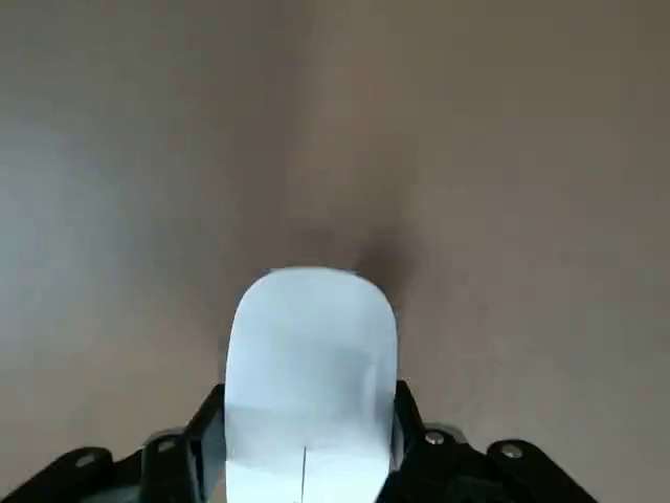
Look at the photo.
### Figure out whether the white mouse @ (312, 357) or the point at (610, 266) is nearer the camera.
white mouse @ (312, 357)

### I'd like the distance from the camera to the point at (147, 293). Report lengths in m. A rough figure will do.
0.20

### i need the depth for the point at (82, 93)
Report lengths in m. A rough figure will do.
0.19

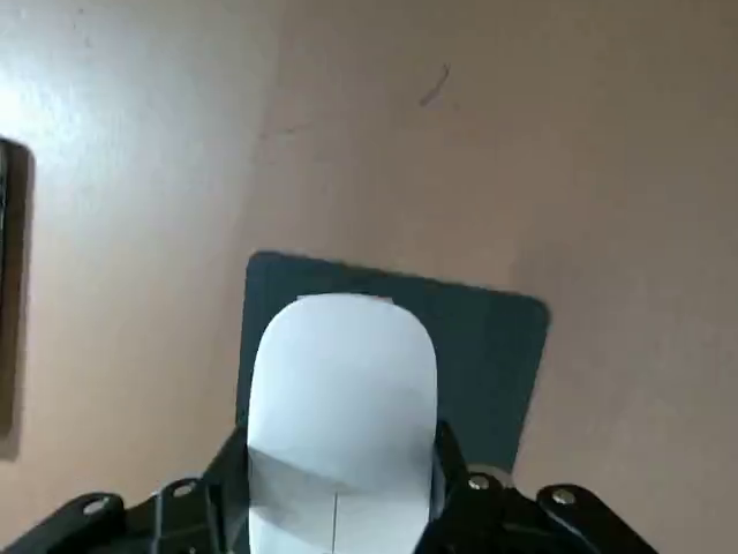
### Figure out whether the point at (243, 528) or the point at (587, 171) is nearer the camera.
point at (243, 528)

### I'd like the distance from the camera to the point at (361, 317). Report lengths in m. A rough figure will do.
0.13

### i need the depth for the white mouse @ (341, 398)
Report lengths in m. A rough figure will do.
0.13

